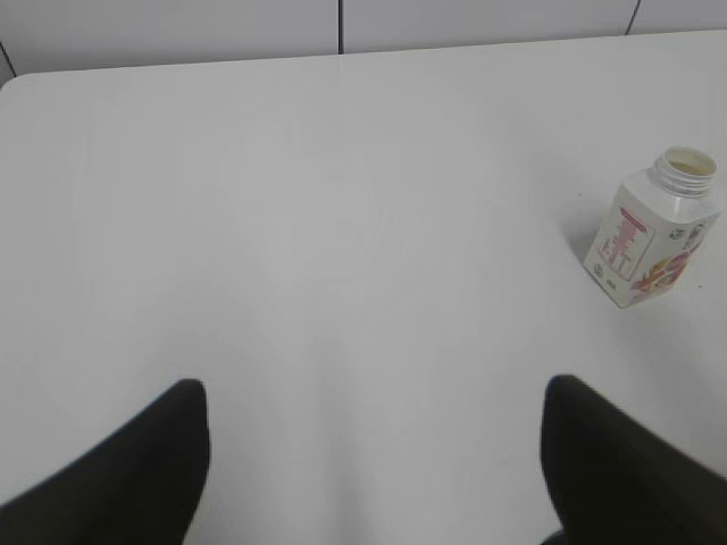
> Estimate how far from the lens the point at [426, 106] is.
55.6 centimeters
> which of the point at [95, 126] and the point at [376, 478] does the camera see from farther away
The point at [95, 126]
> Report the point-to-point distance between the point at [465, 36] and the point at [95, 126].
43.2 centimeters
